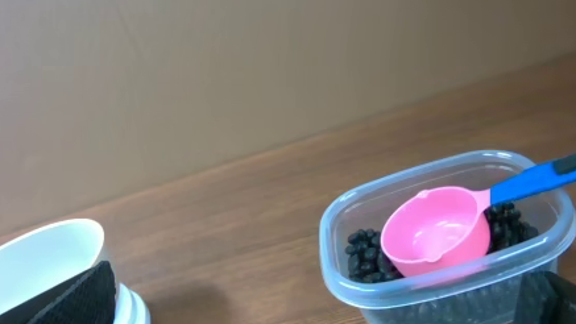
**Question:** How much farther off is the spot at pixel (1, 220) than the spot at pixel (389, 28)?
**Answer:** around 15.5 cm

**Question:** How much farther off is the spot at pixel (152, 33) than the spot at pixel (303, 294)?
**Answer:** around 20.9 cm

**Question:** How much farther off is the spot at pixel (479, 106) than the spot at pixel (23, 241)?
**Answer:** around 12.0 cm

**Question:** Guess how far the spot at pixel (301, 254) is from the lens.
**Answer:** around 41.1 cm

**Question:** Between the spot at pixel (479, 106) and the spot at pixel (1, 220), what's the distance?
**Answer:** around 74.2 cm

